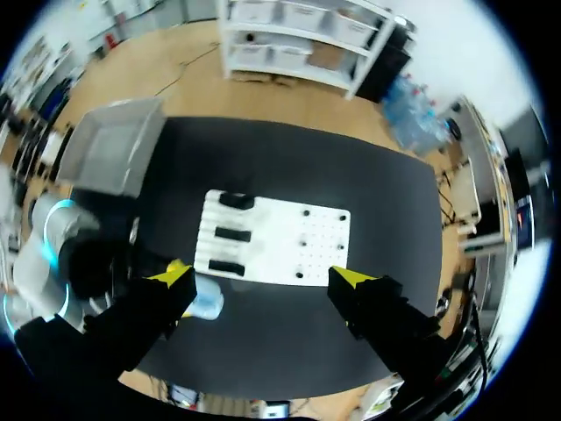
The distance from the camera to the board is thirty-four centimetres.
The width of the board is sixteen centimetres.
